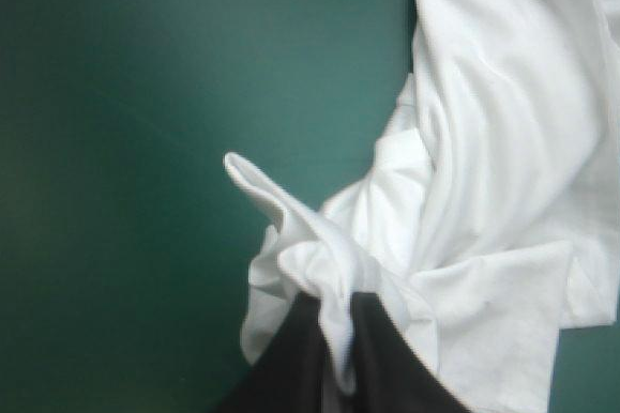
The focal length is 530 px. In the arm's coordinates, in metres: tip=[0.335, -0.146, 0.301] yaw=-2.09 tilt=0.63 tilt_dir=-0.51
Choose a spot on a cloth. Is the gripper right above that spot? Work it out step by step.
Cloth: pixel (481, 227)
Going straight down, the gripper lands at: (345, 333)
Offset right in the picture ≈ 0.076 m
Offset up in the picture ≈ 0.054 m
Picture right, in the arm's axes = (cos(yaw), sin(yaw)) = (cos(-2.09), sin(-2.09)) = (-0.496, -0.868)
Picture up, in the arm's axes = (-sin(yaw), cos(yaw)) = (0.868, -0.496)
Move = offset right * picture right + offset up * picture up = 0.076 * (-0.496, -0.868) + 0.054 * (0.868, -0.496) = (0.009, -0.093) m
Target = tip + move = (0.335, -0.146) + (0.009, -0.093) = (0.344, -0.239) m
Distance to move = sqrt(0.009^2 + (-0.093)^2) = 0.093 m
Lined up (within 0.02 m)? 0.093 >= 0.02, so no
